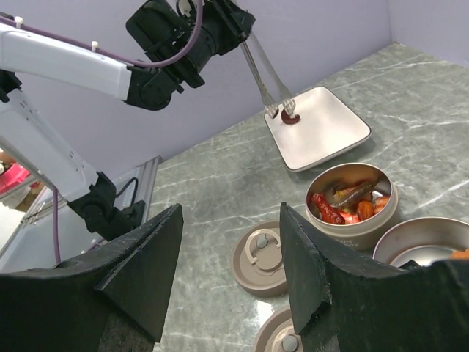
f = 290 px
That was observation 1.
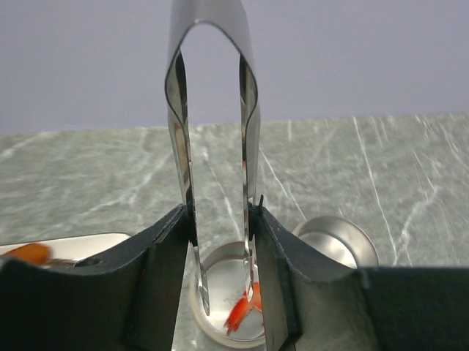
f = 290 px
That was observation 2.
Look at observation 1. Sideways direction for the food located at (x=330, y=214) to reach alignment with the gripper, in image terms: left.
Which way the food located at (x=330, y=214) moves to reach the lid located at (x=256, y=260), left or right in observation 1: left.
